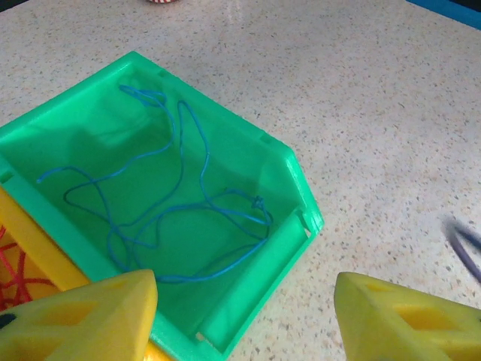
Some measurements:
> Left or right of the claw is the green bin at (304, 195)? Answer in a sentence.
The green bin at (304, 195) is positioned to the gripper's right.
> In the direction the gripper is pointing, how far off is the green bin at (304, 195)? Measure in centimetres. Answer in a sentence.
Projected onto the approach axis, the distance from the fingertips to the green bin at (304, 195) comes to 9.1 centimetres.
